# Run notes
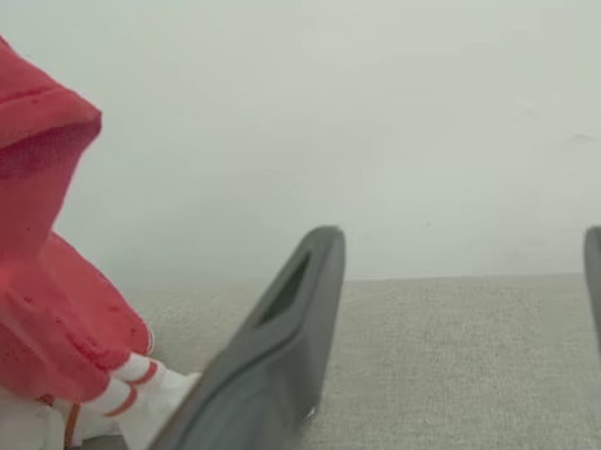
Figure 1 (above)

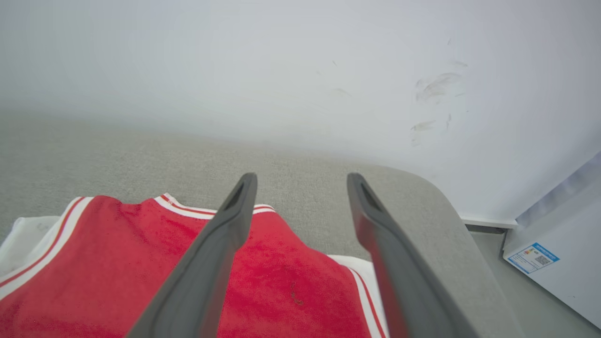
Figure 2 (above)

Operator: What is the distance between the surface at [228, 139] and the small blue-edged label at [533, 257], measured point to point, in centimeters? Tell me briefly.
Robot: About 94.9 centimetres, straight-line.
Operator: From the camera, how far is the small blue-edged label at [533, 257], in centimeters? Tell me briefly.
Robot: Estimated at 65.8 centimetres.
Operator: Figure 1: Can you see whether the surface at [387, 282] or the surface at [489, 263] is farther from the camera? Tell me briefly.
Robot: The surface at [489, 263], it's more distant.
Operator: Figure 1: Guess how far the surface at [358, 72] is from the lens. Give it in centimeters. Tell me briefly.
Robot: It's 58.2 centimetres away.
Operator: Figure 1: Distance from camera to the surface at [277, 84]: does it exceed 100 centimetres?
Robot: nope
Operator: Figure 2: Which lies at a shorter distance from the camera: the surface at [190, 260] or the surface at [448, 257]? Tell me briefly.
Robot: I'd say the surface at [190, 260].
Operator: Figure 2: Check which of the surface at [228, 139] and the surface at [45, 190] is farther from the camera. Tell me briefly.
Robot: Farther: the surface at [228, 139]
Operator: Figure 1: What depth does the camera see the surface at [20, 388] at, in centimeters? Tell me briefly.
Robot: Roughly 29.6 centimetres.
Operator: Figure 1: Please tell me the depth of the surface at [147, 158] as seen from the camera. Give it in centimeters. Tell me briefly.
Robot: That's 66.7 centimetres.
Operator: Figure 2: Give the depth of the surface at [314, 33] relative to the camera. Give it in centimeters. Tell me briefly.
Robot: 40.0 centimetres or so.
